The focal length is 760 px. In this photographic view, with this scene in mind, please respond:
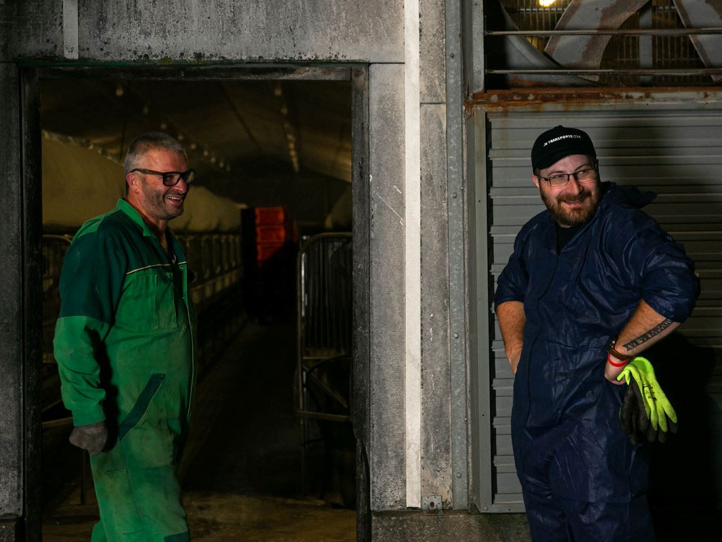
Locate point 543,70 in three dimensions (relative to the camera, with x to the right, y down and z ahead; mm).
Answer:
(955, -1052, 4006)

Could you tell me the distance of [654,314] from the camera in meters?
2.62

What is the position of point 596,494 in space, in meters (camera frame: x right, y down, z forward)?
(0.85, 0.81, 2.76)

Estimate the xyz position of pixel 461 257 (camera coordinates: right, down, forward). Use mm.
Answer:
(530, -70, 4044)

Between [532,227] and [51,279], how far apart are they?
5694 mm

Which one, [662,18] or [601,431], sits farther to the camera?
[662,18]

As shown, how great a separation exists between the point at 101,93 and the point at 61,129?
3.12 ft

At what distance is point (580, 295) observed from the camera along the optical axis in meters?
2.85

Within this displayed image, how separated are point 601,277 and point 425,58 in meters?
1.80

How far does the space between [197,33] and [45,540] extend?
10.9 ft

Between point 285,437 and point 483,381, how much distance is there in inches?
186

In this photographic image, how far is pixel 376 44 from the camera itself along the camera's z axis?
13.4ft

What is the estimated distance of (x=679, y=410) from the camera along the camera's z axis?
3942 mm

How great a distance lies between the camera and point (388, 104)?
4093mm

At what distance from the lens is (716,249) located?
394cm

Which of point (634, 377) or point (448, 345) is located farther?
point (448, 345)

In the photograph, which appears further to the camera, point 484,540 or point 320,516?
point 320,516

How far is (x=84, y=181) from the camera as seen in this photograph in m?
9.63

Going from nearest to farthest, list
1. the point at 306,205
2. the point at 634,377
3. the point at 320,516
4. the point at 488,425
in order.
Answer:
the point at 634,377, the point at 488,425, the point at 320,516, the point at 306,205

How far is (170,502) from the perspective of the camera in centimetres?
310

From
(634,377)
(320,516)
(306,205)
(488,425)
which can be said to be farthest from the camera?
(306,205)

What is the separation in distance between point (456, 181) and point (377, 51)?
2.67 ft

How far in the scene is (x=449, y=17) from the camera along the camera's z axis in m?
4.01
